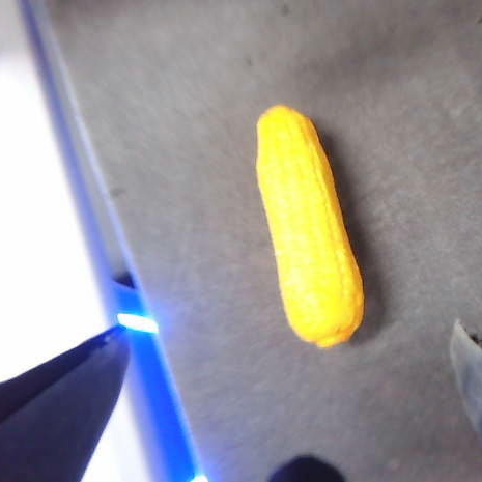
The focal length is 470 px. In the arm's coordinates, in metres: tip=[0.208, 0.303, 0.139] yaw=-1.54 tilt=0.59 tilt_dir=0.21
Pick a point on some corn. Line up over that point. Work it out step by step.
Corn: at (308, 229)
Where the gripper would land: (321, 340)
Error right in the picture ≈ -0.006 m
Error up in the picture ≈ 0.053 m
Picture right, in the arm's axes = (cos(yaw), sin(yaw)) = (cos(-1.54), sin(-1.54)) = (0.031, -1.000)
Picture up, in the arm's axes = (-sin(yaw), cos(yaw)) = (1.000, 0.031)
Move = error right * picture right + error up * picture up = -0.006 * (0.031, -1.000) + 0.053 * (1.000, 0.031) = (0.053, 0.008) m
Target = tip + move = (0.208, 0.303) + (0.053, 0.008) = (0.261, 0.311) m
Length of the move = sqrt(0.053^2 + 0.008^2) = 0.054 m
Lined up before moving (within 0.02 m)? 0.054 >= 0.02, so no
